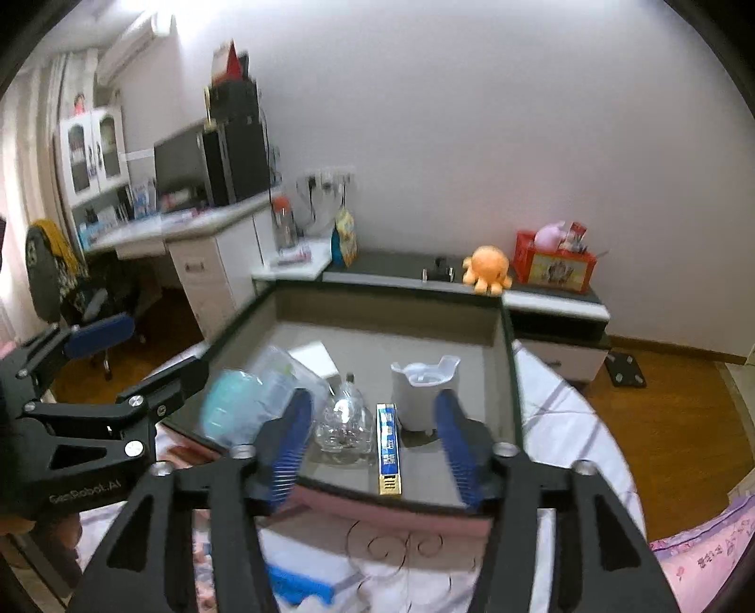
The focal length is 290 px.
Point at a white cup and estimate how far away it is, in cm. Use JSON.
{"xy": [424, 386], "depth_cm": 20.7}
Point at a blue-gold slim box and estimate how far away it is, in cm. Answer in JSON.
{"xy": [389, 447], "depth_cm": 19.8}
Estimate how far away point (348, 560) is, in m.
0.147
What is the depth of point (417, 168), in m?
1.092
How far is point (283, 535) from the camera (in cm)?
16.1
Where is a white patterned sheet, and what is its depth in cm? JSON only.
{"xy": [557, 424], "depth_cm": 21.5}
